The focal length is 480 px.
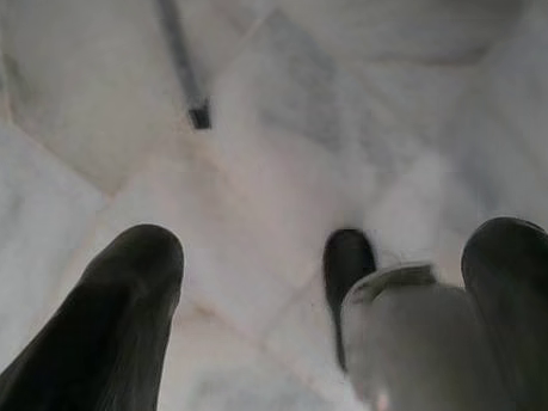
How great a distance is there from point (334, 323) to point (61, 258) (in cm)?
37.1

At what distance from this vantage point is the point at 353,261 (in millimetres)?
585

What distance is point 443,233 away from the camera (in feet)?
2.00

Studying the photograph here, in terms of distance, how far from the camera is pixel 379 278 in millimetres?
320

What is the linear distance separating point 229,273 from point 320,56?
0.30m

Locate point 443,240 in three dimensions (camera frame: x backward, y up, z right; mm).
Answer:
(-611, -46, 220)

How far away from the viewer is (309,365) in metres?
0.62

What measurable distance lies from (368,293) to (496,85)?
1.371ft

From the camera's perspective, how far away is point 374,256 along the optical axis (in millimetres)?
615

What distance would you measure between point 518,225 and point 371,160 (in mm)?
529

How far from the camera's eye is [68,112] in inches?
24.95

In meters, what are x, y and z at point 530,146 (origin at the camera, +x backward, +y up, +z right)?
(-0.604, 0.076, 0.329)

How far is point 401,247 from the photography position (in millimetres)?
614

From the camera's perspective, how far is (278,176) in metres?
0.62

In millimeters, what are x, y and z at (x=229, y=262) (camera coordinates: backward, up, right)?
(-623, -75, -57)

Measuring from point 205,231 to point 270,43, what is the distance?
25.3 cm

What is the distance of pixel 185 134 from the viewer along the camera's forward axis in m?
0.62

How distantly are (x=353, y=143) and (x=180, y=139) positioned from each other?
223 millimetres
